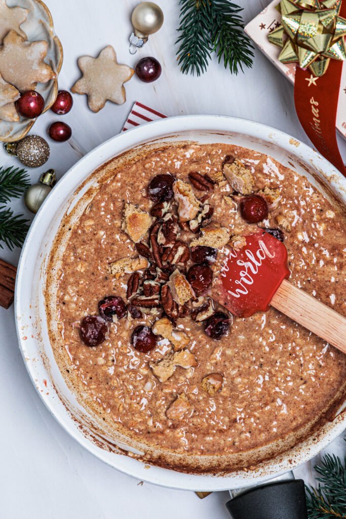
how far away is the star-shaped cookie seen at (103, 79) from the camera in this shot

55.1 cm

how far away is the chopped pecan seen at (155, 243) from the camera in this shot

53.7 cm

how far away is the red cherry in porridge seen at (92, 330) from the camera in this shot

54.5 cm

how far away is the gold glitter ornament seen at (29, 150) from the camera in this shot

54.0 cm

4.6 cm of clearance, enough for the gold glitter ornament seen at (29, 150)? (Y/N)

Y

